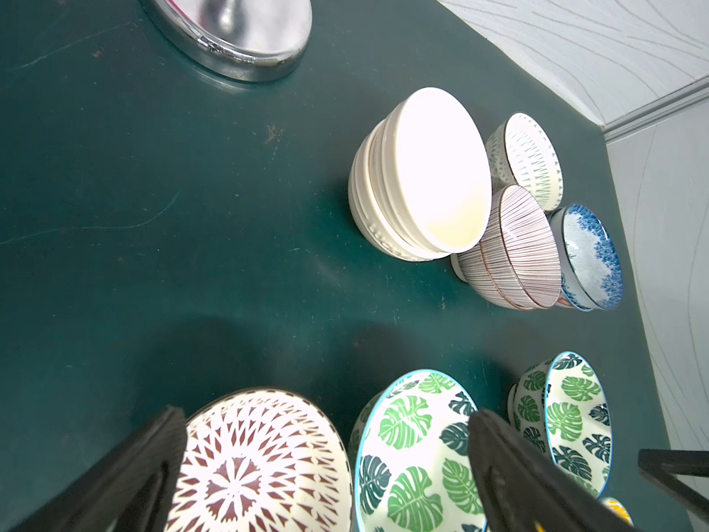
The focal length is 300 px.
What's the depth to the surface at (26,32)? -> roughly 6.4 inches
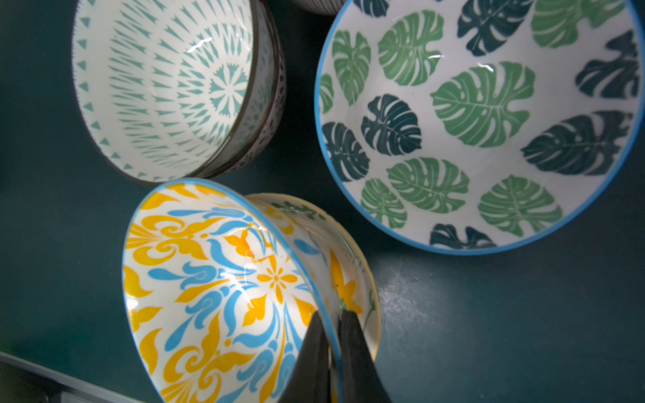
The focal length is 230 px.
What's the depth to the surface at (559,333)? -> roughly 5.8 inches
